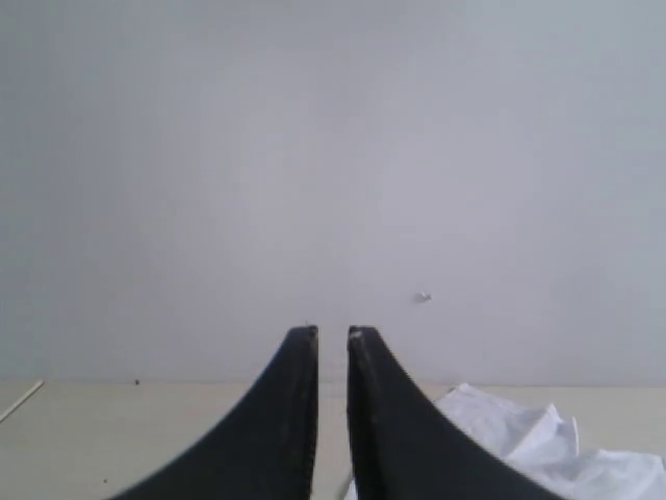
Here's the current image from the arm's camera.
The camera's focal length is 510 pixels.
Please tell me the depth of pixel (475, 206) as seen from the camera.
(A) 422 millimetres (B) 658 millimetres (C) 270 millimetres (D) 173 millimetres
B
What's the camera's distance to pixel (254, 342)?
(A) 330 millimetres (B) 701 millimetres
B
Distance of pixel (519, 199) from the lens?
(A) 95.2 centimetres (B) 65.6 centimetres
B
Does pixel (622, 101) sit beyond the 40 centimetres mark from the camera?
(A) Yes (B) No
A
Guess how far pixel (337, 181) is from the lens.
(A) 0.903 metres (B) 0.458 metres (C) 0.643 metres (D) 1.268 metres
C
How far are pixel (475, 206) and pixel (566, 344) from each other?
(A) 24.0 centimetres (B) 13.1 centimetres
A
